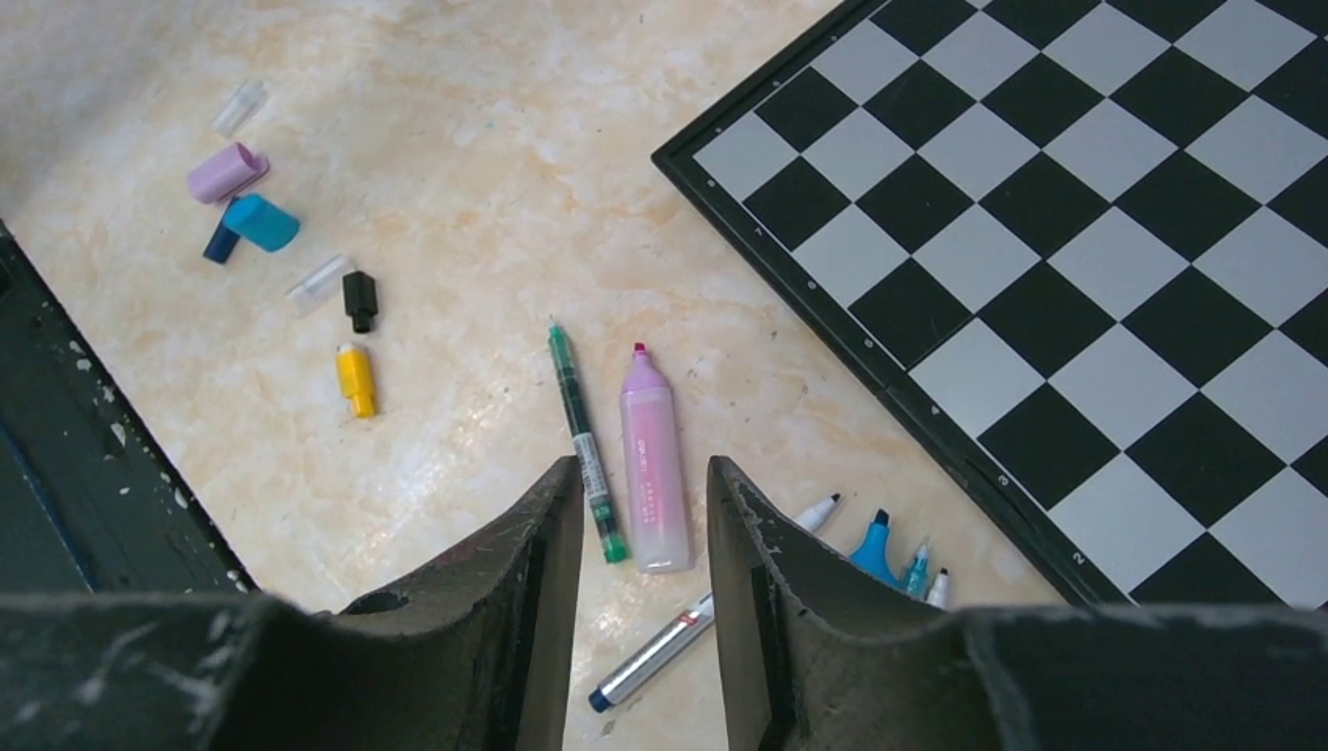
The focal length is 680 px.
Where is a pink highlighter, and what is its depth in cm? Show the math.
Location: (661, 538)
Edges: (636, 343), (664, 571)
Size in pixels = sqrt((664 - 636)**2 + (571 - 343)**2) = 230 px
Real size ~ 10.3 cm
Depth = focal length * real size / size in pixels = 680 * 10.3 / 230 = 30.5 cm
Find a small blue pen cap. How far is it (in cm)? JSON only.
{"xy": [256, 219], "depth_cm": 37.5}
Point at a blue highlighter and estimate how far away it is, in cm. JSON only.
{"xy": [877, 535], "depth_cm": 26.4}
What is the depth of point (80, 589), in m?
0.353
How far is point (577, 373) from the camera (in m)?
0.327
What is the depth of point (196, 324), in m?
0.396
